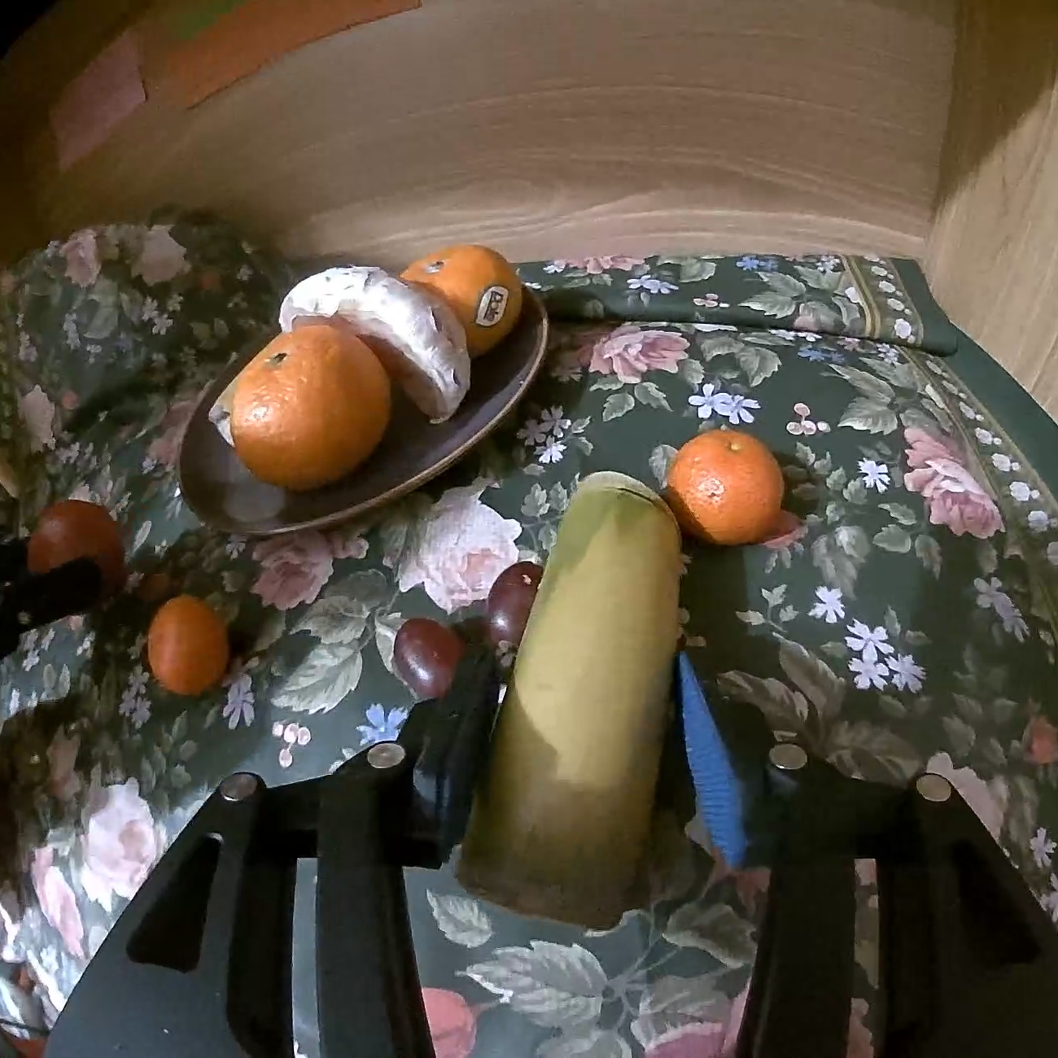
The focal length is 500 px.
the small orange located at x=725, y=487 camera depth	135 mm
the small orange located at x=725, y=487 width estimate	34 mm
range to the brown plate	171 mm
the dark floral cloth z distance from camera	123 mm
